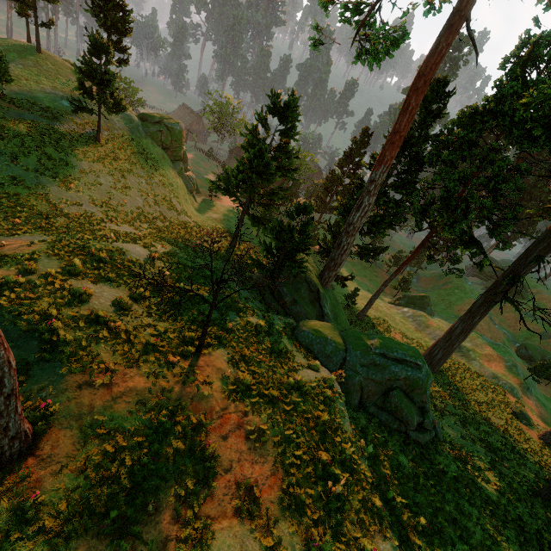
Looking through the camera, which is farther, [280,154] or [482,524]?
[280,154]

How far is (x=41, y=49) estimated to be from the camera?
3519 cm

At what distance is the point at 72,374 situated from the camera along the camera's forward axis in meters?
7.43

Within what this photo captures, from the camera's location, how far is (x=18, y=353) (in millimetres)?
7754

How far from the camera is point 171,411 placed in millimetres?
7852

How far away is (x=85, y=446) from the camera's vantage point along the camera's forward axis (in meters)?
6.51

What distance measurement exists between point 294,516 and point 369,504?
3.01 m

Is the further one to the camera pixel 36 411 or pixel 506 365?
pixel 506 365

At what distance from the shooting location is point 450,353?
90.4 feet

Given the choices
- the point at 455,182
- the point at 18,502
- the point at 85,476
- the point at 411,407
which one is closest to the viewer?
the point at 18,502

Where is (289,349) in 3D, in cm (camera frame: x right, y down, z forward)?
(73, 380, 1422)

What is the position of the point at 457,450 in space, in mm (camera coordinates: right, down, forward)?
(10895, 10483, 16484)

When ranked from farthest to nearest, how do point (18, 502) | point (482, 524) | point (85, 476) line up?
1. point (482, 524)
2. point (85, 476)
3. point (18, 502)

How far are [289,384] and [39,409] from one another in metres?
7.57

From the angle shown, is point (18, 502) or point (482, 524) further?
point (482, 524)

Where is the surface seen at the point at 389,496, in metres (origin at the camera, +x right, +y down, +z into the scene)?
(4.16, 8.05, 10.04)

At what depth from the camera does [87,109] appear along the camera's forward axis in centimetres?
2525

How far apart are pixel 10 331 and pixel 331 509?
1067 centimetres

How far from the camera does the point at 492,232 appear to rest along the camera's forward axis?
77.2 ft

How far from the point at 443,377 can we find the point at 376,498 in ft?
78.3

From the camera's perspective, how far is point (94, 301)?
9.91 meters

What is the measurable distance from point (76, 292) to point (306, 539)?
34.3 ft

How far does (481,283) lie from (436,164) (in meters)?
58.7
